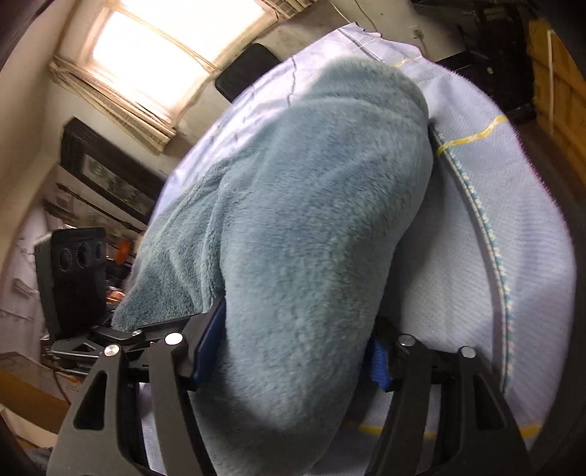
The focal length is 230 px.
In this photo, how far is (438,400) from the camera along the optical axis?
6.8 centimetres

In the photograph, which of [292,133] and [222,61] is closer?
[292,133]

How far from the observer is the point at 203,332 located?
0.078 metres

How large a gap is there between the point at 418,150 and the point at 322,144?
4.7 centimetres

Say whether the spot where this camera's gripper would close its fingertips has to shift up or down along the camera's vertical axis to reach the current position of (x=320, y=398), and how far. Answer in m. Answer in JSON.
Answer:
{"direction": "down", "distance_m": 0.019}

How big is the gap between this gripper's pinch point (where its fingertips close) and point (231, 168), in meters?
0.096

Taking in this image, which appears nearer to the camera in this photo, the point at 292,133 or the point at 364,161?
the point at 364,161

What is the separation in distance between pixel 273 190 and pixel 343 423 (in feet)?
0.428

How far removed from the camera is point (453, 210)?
102 mm

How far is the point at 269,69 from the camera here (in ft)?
3.570

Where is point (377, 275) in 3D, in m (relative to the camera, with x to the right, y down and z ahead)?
(0.033, 0.014, 0.080)

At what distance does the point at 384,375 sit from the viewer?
63 millimetres

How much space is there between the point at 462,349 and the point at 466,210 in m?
0.074

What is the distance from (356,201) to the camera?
0.255 ft

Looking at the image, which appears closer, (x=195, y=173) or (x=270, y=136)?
(x=270, y=136)

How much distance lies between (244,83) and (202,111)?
39.9 centimetres

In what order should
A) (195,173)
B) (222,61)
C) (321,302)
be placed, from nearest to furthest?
(321,302)
(195,173)
(222,61)

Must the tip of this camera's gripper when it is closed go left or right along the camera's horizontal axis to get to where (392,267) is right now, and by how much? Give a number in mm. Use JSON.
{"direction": "right", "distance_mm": 57}

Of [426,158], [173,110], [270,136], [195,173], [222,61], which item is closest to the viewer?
[426,158]

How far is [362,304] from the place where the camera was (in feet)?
0.246

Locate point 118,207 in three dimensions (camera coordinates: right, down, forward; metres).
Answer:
(-1.821, -0.344, 1.863)

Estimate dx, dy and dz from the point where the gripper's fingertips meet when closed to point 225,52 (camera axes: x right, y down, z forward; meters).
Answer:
(-0.406, -1.206, 0.873)

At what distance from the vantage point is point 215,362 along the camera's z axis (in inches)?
3.01

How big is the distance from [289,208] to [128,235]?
3.030 metres

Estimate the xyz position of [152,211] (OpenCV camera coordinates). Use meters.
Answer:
(-1.359, -0.280, 1.916)

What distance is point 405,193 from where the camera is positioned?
0.083 metres

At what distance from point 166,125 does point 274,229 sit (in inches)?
70.58
